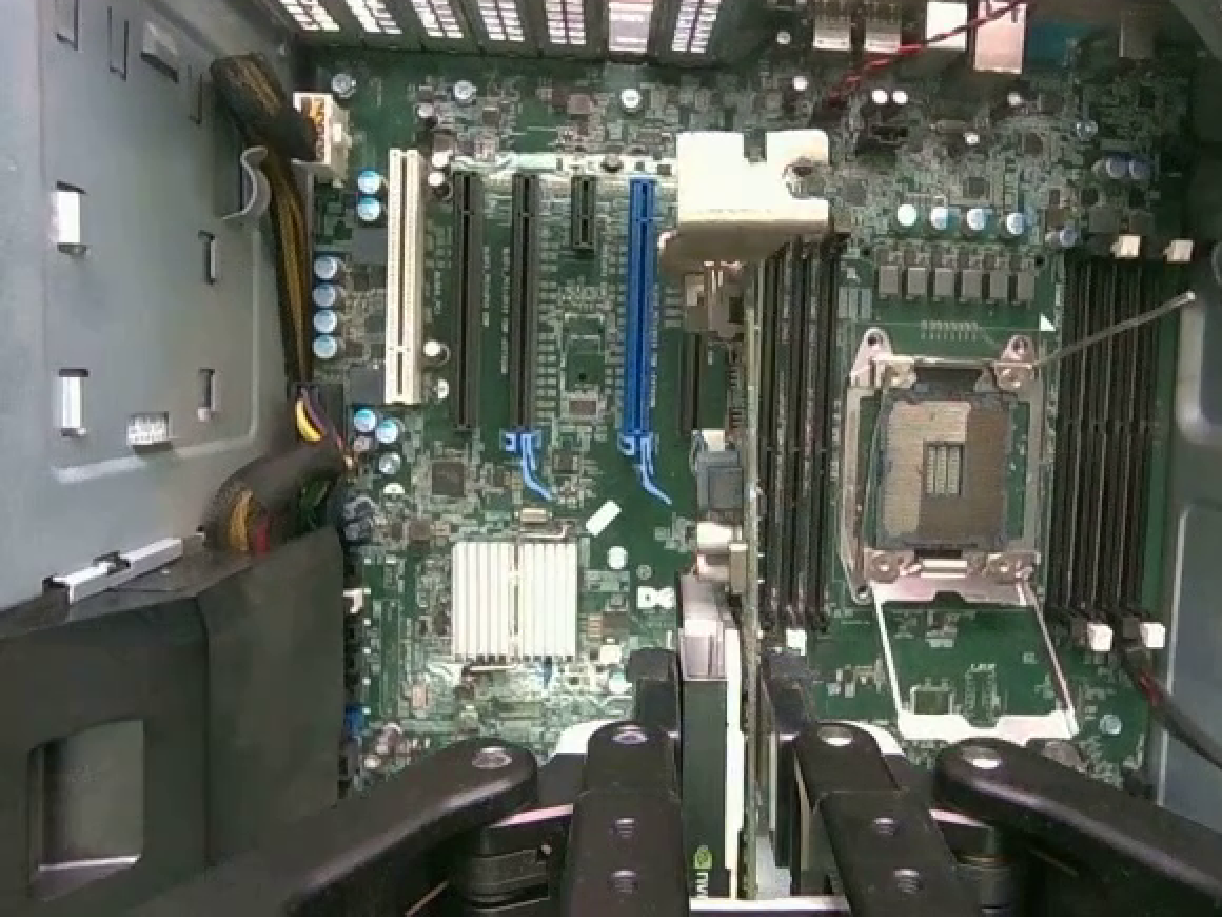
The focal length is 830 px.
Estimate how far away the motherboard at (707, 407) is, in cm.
30.9
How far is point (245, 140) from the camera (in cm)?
24.7
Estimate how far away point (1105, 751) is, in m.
0.323
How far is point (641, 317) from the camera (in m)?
0.292
